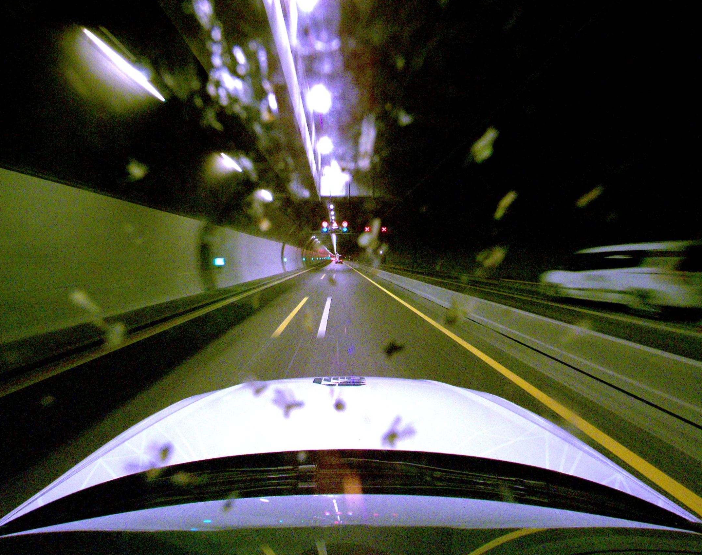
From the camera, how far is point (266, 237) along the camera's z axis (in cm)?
2483

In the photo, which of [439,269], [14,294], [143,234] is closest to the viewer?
[14,294]

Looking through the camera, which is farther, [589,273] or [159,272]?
[159,272]

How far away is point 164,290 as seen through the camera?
10.3 meters

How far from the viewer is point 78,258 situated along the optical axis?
23.0 feet

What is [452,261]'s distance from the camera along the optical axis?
3062 cm

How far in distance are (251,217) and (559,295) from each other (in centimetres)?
1605

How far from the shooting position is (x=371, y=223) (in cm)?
4550

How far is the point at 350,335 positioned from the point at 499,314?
3004 mm

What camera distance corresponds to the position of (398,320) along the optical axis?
25.5ft

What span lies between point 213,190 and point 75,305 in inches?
284

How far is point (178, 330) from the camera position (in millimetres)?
6790

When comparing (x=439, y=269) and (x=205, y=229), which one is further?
(x=439, y=269)

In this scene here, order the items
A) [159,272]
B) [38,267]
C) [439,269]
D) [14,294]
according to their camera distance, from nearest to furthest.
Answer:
[14,294], [38,267], [159,272], [439,269]

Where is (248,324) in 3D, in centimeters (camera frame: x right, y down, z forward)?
(-244, 107, 739)

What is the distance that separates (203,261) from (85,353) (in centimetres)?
922

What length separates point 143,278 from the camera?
9347 millimetres

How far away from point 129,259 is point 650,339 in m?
12.2

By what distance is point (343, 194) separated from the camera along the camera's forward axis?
19428mm

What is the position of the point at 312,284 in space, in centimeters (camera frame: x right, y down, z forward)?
(-233, 39, 1852)

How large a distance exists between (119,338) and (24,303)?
176 centimetres

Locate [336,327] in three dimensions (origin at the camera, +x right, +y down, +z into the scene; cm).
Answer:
(-36, 107, 711)
